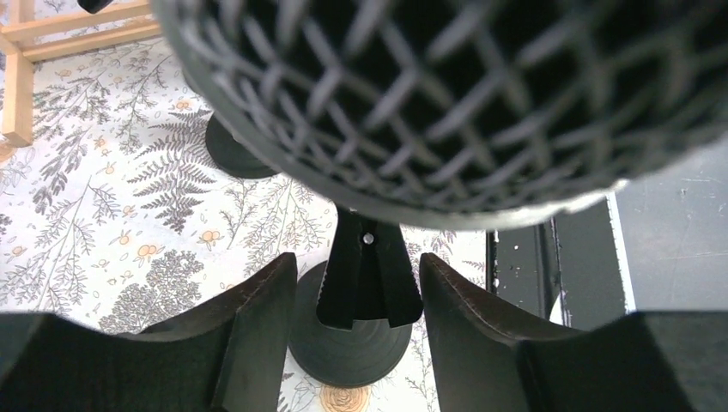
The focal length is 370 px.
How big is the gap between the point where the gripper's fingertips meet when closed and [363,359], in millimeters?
183

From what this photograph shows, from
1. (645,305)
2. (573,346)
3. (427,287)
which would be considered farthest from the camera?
(645,305)

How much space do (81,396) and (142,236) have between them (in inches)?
14.45

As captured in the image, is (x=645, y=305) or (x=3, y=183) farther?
(x=3, y=183)

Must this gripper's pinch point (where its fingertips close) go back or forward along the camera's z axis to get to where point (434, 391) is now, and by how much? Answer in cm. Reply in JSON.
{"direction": "forward", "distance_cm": 15.2}

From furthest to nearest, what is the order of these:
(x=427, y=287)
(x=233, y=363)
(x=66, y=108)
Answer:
(x=66, y=108), (x=427, y=287), (x=233, y=363)

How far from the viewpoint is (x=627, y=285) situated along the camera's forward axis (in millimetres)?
344

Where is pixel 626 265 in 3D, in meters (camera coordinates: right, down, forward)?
(0.252, 0.054, 0.353)

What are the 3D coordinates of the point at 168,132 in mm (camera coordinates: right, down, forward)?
(-222, -87, 413)

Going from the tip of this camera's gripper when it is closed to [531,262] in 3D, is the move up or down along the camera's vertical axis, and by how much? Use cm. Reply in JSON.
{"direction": "down", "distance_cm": 3.1}

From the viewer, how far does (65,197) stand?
0.37 m

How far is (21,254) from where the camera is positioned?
34.3cm

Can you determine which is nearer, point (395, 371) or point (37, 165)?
point (395, 371)

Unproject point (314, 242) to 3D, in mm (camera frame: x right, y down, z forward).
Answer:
(-50, 31, 358)

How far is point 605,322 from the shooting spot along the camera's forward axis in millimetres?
327

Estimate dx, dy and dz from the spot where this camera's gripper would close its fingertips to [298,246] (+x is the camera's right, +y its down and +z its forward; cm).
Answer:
(-6.3, 1.7, 20.6)

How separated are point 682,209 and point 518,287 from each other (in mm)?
209

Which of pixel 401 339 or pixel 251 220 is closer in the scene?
pixel 401 339

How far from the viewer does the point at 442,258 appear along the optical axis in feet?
1.16

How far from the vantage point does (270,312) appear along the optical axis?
10.4 centimetres

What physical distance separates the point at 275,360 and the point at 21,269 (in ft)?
1.21

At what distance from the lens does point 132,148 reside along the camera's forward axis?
40.2 centimetres

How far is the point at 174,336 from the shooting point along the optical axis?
6.4 cm

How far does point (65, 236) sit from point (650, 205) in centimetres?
59.2

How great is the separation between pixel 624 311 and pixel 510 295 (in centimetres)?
10.3

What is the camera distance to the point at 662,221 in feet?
1.23

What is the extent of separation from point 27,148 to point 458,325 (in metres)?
0.51
